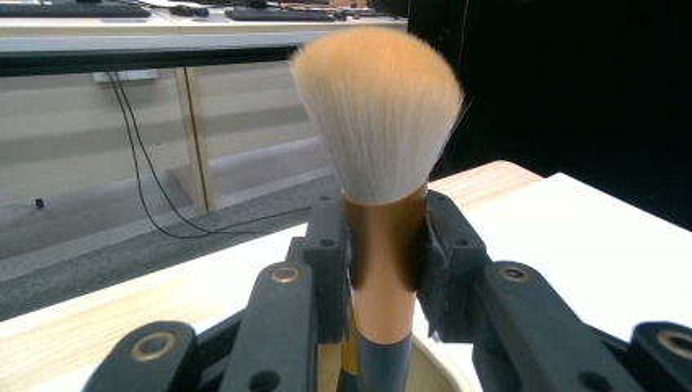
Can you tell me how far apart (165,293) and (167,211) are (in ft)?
4.199

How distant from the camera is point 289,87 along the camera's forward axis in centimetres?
148.0

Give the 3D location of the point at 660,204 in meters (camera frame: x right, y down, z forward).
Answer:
(0.768, 0.021, 0.860)

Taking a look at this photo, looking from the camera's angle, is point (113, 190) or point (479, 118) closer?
point (479, 118)

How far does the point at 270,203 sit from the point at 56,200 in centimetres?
87.3

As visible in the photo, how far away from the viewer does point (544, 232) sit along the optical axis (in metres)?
0.443

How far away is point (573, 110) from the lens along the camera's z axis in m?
1.001

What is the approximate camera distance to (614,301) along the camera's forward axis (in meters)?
0.353

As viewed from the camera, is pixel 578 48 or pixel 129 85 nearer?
pixel 578 48

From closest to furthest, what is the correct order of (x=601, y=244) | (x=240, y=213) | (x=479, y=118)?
(x=601, y=244) → (x=479, y=118) → (x=240, y=213)

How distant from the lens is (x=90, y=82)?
40.97 inches

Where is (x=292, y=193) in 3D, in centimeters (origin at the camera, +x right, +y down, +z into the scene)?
(-25.6, -1.4, 169.8)

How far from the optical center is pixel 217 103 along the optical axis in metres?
1.330

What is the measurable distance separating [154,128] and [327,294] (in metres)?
1.336

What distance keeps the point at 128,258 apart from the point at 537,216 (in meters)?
1.298

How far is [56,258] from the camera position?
120.8 cm

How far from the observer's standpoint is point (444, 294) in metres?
0.076
